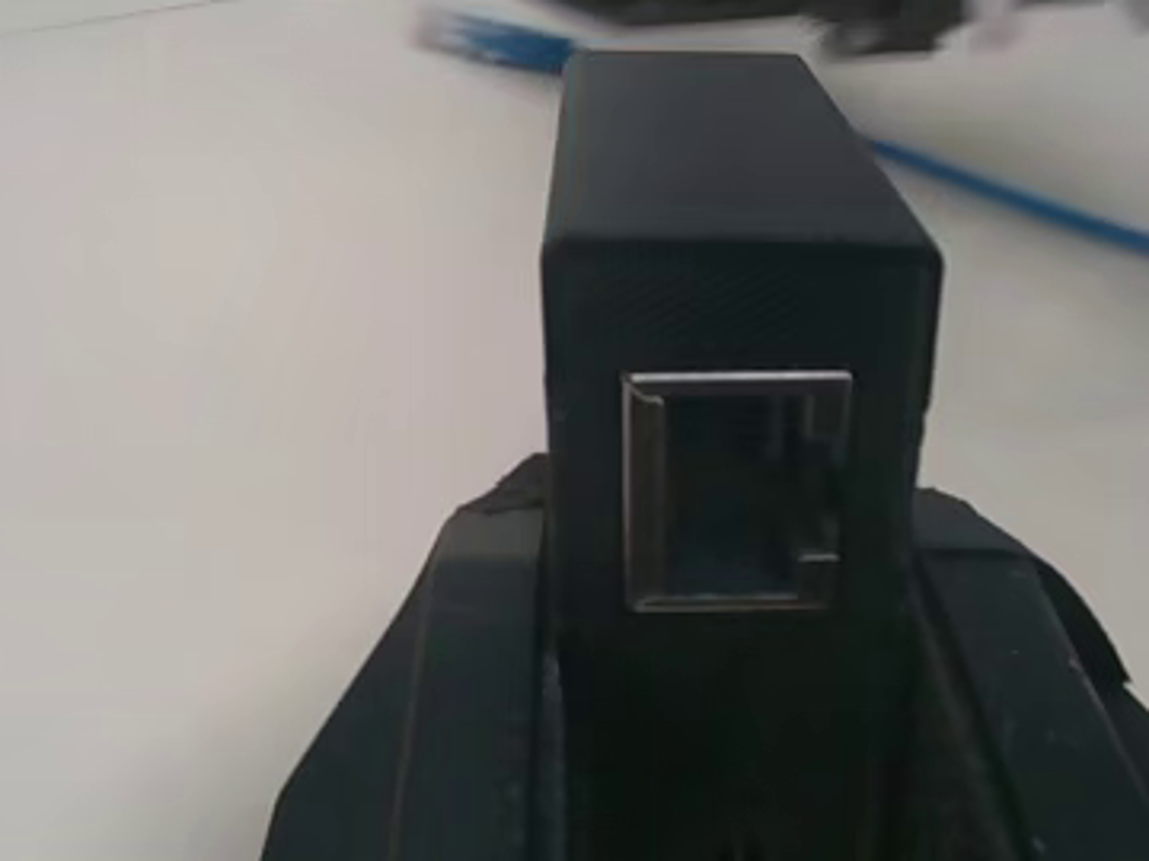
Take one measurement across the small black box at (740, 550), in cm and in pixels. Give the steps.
Real size ≈ 2.0 cm
Opposite edges: (550, 550), (911, 550)
Size in the image = 911 - 550 = 361 px
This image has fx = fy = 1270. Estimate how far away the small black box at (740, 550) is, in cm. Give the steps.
Distance = focal length × real size / size in the image = 1270 × 2.0 / 361 = 7.0 cm
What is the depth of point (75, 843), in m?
0.152
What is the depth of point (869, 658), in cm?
7.0
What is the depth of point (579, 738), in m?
0.072
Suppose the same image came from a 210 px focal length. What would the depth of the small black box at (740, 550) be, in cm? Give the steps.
Distance = focal length × real size / size in the image = 210 × 2.0 / 361 = 1.2 cm
